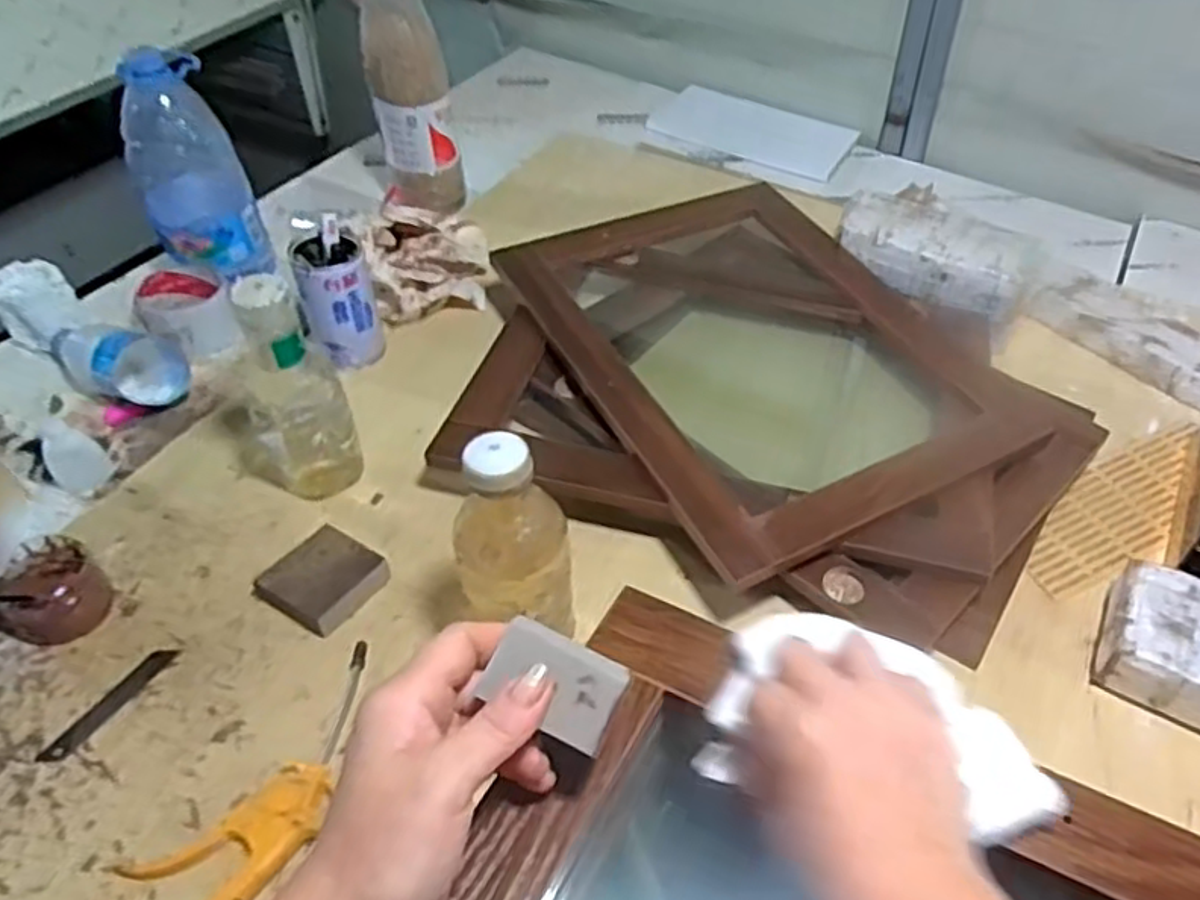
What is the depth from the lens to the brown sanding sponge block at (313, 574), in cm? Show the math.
Edges: (284, 615), (360, 543)
Physical span parallel to the image plane ≈ 8.2 cm
Apparent span = √((360 - 284)² + (615 - 543)²) = 105 px
Focal length ≈ 860 px
Depth = focal length × physical span / apparent span = 860 × 8.2 / 105 = 67.2 cm
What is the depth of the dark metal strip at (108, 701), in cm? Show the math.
Edges: (44, 763), (174, 649)
Physical span parallel to the image plane ≈ 12.1 cm
Apparent span = √((174 - 44)² + (763 - 649)²) = 173 px
Depth = focal length × physical span / apparent span = 860 × 12.1 / 173 = 60.2 cm
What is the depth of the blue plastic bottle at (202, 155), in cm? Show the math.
Edges: (137, 49), (233, 282)
Physical span parallel to the image plane ≈ 24.3 cm
Apparent span = √((233 - 137)² + (282 - 49)²) = 252 px
Depth = focal length × physical span / apparent span = 860 × 24.3 / 252 = 82.9 cm
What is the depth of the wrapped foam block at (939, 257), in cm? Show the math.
Edges: (844, 208), (1026, 295)
Physical span parallel to the image plane ≈ 22.1 cm
Apparent span = √((1026 - 844)² + (295 - 208)²) = 202 px
Depth = focal length × physical span / apparent span = 860 × 22.1 / 202 = 94.1 cm
